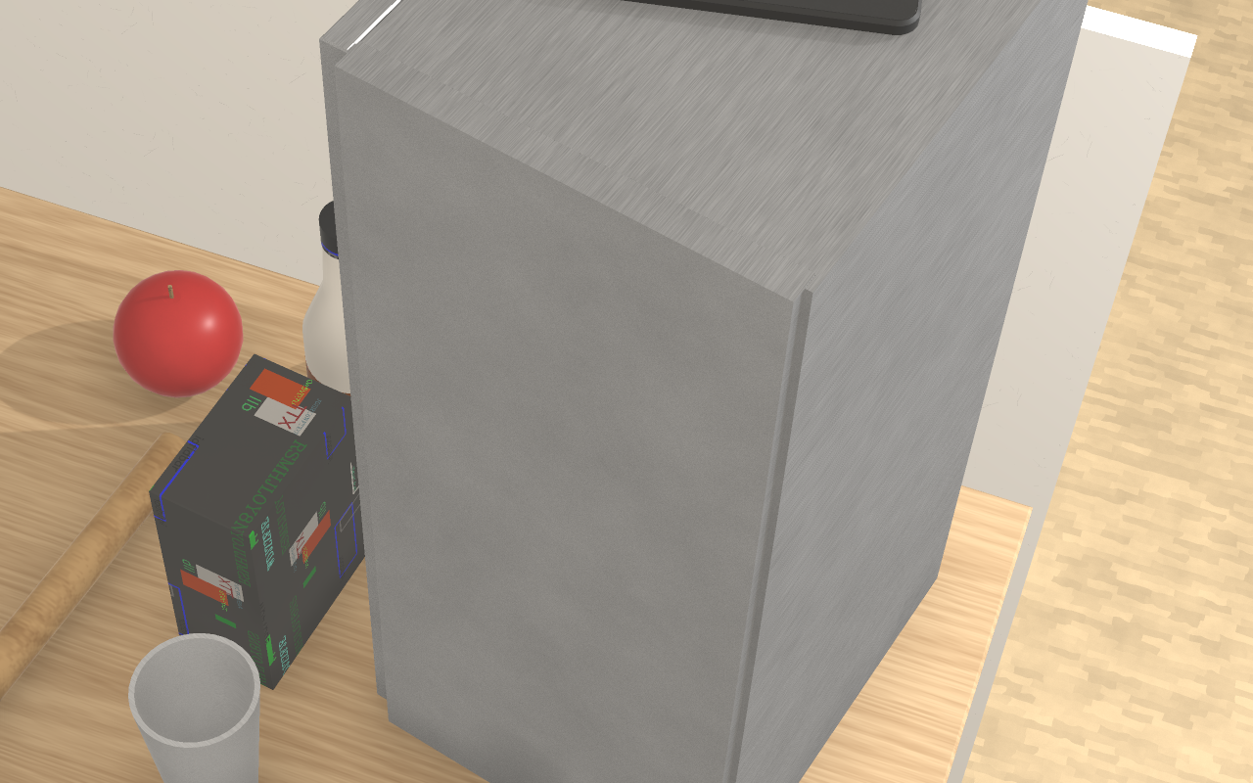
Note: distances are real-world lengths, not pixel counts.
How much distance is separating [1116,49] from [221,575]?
2.035 ft

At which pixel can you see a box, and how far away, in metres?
[262,515], 1.273 metres

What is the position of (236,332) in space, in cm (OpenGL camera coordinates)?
(-23.6, 3.6, -148.5)

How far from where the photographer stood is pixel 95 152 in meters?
1.931

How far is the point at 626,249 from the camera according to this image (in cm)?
93.5

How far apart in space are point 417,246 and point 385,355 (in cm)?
9.3

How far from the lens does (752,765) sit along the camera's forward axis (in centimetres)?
122.9

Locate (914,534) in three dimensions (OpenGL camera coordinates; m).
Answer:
(0.155, -0.077, -1.321)

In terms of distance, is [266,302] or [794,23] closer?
[794,23]

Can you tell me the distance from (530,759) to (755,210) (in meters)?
0.479

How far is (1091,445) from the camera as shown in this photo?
2562 millimetres

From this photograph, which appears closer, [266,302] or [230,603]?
[230,603]

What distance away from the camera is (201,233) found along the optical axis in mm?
1966

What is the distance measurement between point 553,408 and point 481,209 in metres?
0.112

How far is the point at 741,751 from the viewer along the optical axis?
1.188 metres

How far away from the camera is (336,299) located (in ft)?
4.377

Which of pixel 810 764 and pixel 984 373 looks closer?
pixel 984 373

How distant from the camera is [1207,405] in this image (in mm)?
2599
